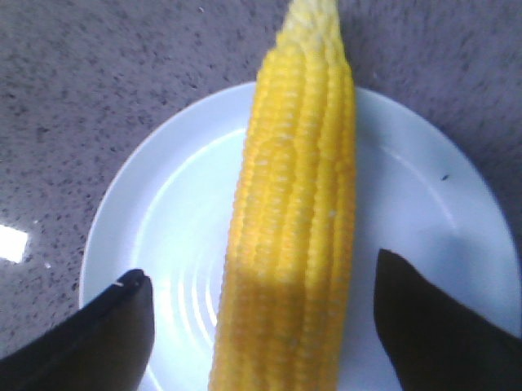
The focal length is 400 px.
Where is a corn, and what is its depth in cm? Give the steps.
Location: (289, 252)
Opposite edges: (236, 191), (354, 205)
Apparent span = sqrt((354 - 236)^2 + (205 - 191)^2) = 119 px
Real span ≈ 4.3 cm
Depth = focal length * real span / apparent span = 400 * 4.3 / 119 = 14.5 cm
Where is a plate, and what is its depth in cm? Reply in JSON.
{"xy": [426, 208], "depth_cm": 17.1}
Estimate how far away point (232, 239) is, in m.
0.148
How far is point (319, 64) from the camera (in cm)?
14.0
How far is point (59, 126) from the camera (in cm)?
22.8
